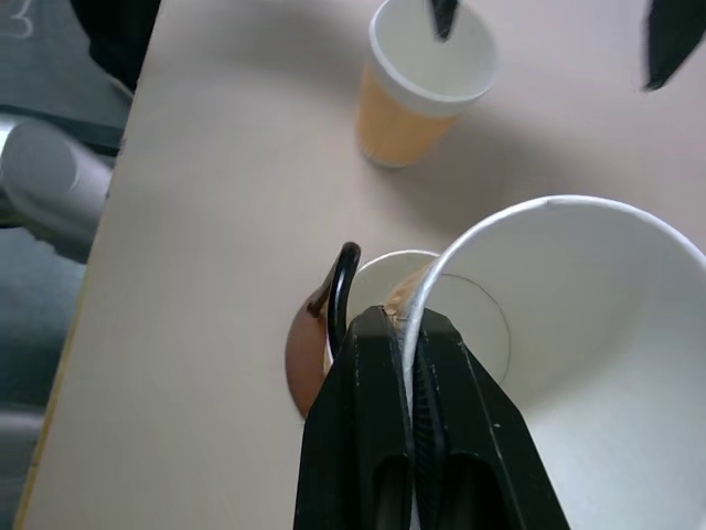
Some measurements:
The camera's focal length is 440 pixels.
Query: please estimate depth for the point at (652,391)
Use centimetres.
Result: 9.7 centimetres.
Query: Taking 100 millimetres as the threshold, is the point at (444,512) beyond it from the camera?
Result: No.
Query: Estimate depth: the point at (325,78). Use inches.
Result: 12.6 inches.
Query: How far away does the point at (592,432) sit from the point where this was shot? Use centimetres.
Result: 10.8 centimetres.
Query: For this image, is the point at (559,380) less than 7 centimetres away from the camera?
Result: No.
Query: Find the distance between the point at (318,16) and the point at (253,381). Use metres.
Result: 0.274 metres.
